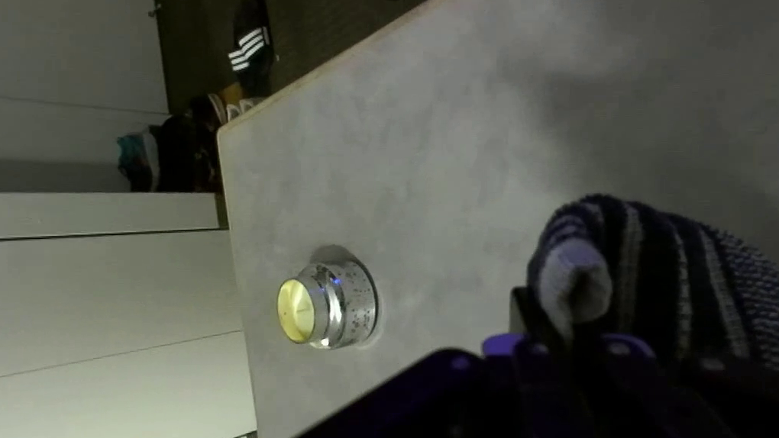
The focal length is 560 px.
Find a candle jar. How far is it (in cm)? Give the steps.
Pixel: (333, 304)
Edge pixels: (278, 314), (377, 295)
Span in pixels = sqrt((377 - 278)^2 + (314 - 295)^2) = 101 px
Actual span: about 8.7 cm
Depth = focal length * actual span / span in pixels = 560 * 8.7 / 101 = 48.2 cm
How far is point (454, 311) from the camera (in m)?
0.441
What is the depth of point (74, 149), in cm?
252.1
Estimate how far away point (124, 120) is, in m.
2.675
